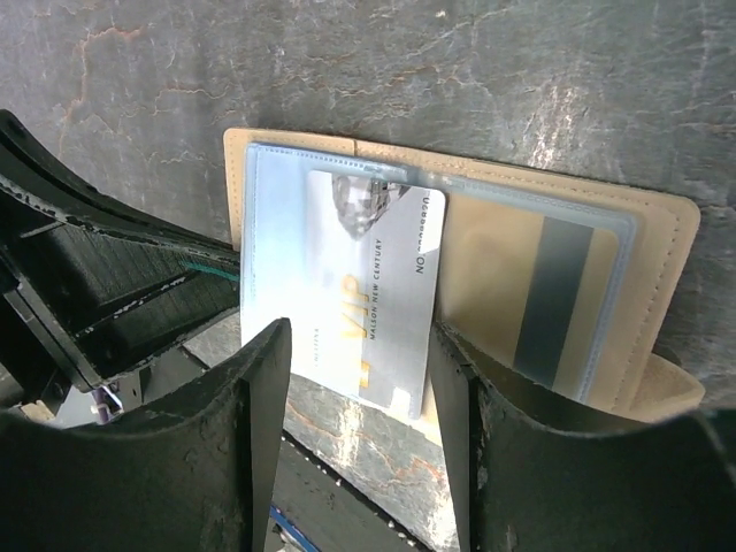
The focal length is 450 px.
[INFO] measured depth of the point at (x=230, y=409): 8.3 centimeters
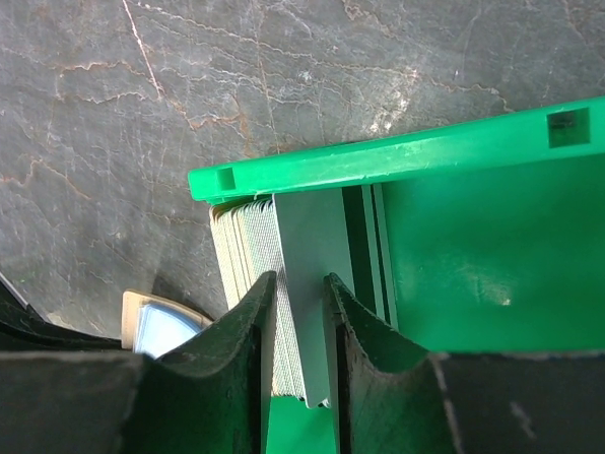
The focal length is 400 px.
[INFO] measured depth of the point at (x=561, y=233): 14.7 centimeters
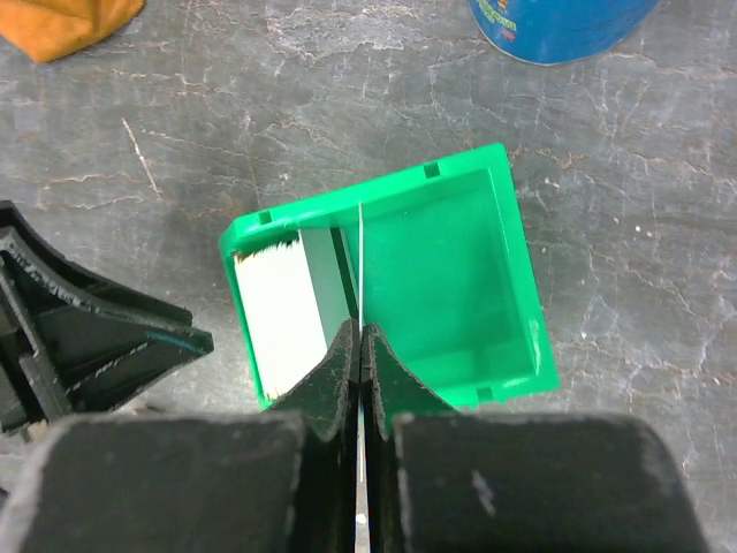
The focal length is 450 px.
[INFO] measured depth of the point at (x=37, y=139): 35.4 centimeters
